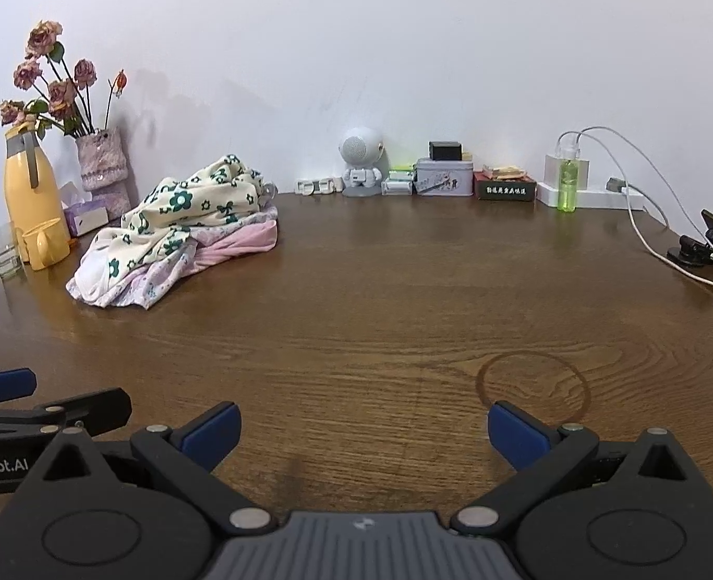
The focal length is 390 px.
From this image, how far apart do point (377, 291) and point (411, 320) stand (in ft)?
0.208

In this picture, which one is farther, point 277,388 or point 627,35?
point 627,35

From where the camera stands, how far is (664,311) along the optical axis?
28.6 cm

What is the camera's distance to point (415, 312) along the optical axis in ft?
1.065

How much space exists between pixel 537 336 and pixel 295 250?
1.023ft

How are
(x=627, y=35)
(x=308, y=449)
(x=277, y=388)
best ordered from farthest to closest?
(x=627, y=35)
(x=277, y=388)
(x=308, y=449)

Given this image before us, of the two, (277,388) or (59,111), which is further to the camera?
(59,111)

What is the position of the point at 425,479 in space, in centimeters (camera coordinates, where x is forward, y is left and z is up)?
(17.7, -3.4, -9.4)

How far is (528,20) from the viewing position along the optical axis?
0.556 m

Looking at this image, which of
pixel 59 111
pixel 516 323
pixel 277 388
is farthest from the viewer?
pixel 59 111

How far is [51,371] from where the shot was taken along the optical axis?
28.6 centimetres

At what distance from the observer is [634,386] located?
21.0 centimetres

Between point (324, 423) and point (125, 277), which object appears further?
point (125, 277)

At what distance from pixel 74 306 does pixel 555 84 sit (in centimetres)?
86.7

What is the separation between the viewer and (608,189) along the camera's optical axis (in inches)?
23.35

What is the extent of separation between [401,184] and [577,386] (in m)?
0.547

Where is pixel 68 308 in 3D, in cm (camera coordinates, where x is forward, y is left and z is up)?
(41.1, 37.7, -1.9)

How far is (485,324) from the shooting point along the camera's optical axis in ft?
0.981

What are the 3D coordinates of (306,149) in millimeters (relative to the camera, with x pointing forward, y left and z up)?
(786, 105, 296)

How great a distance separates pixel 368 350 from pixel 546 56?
66.9 cm

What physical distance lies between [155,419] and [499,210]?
1.790 ft

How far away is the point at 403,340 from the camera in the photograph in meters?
0.289

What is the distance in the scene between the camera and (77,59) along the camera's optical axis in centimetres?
77.7
